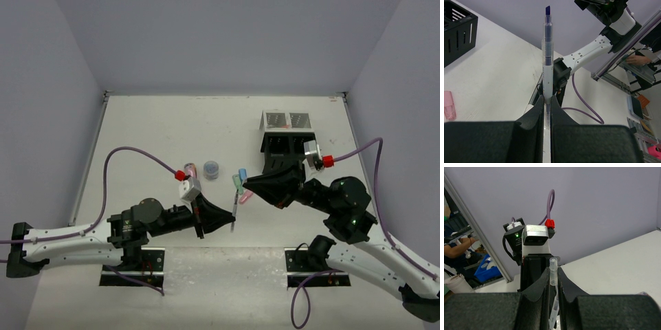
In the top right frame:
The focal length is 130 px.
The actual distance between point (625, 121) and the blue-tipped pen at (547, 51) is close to 71.0 centimeters.
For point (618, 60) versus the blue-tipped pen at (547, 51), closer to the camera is the blue-tipped pen at (547, 51).
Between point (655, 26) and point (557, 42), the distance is 47.0 centimeters.
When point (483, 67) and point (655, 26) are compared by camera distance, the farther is point (655, 26).
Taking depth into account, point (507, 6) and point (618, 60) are 62.6 centimeters apart.
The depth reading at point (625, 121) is 67.4 centimeters.
